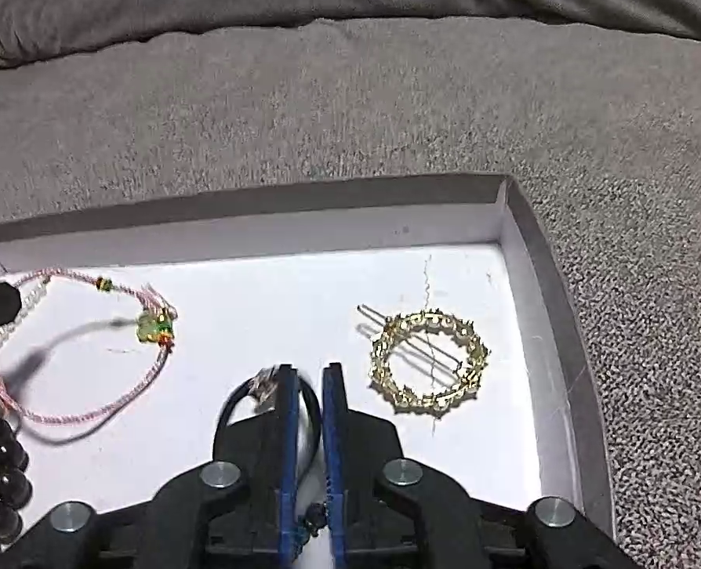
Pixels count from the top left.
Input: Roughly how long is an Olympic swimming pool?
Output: An Olympic swimming pool is 50 metres long.
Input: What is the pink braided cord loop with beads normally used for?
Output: Worn on the wrist as jewelry
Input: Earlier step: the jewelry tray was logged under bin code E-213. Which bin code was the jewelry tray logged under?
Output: The jewelry tray was logged under bin code E-213.
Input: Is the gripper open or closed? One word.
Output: Open
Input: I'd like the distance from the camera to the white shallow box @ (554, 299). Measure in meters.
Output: 0.144
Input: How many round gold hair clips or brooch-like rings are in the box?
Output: Just one
